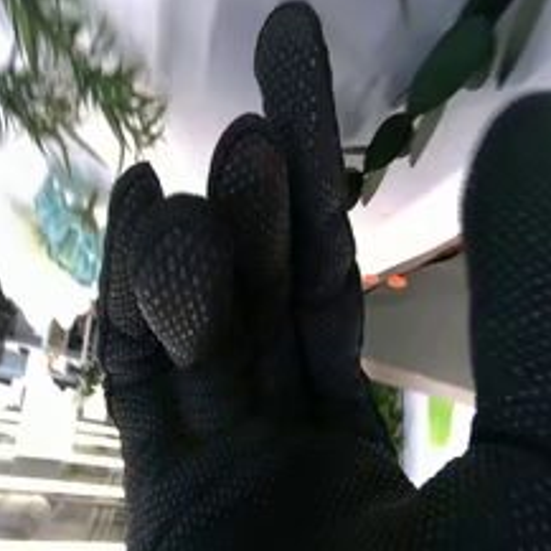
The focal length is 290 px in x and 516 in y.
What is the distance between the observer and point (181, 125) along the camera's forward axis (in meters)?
0.122

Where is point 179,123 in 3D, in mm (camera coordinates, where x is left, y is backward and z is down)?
(41, -122, -36)

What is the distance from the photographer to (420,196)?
0.458ft

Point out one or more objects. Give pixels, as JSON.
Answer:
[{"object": "teal flower", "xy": [69, 224]}, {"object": "stem", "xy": [450, 67]}]

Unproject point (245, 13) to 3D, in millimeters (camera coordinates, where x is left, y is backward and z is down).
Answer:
(9, -88, -46)

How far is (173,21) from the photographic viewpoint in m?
0.092

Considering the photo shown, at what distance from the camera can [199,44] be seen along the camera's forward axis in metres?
0.096

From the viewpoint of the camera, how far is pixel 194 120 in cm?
11.9

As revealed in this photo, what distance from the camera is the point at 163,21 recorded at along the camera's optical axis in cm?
9.3

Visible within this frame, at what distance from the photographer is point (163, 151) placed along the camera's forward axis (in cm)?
13.5

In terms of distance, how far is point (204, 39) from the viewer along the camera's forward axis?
0.095 metres
